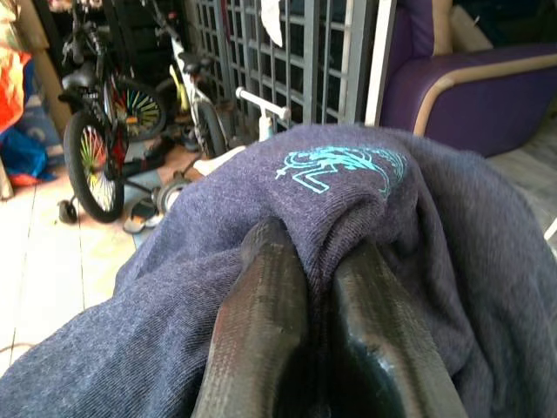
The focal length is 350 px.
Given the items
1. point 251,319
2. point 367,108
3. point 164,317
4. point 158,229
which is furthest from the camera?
point 367,108

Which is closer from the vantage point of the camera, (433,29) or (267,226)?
(267,226)

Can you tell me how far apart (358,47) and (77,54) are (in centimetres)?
104.4

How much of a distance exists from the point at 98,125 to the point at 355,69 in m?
0.998

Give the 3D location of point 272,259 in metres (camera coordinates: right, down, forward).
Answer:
(-0.001, 0.010, 0.068)

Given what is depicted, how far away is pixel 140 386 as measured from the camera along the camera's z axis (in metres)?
0.074

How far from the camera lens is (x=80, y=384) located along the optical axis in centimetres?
8.0

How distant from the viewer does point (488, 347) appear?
9.5cm

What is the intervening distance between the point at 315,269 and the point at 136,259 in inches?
4.54

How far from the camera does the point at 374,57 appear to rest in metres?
1.067

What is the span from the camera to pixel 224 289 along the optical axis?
0.270 ft

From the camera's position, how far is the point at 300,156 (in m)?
0.104

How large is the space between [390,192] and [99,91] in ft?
5.193

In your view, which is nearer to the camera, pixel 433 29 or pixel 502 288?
pixel 502 288

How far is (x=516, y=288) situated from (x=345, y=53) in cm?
109.7

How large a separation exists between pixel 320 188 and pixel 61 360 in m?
0.079

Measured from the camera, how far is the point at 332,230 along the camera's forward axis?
6.9cm

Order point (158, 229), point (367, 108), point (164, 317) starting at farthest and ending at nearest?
1. point (367, 108)
2. point (158, 229)
3. point (164, 317)

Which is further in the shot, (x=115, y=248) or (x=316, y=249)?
(x=115, y=248)

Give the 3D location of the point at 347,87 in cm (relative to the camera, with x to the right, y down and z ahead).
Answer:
(21.6, -36.5, 109.6)

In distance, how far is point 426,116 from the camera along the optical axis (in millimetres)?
1256

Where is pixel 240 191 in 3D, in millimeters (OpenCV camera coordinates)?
(-11, -4, 106)

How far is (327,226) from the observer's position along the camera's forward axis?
0.068 metres
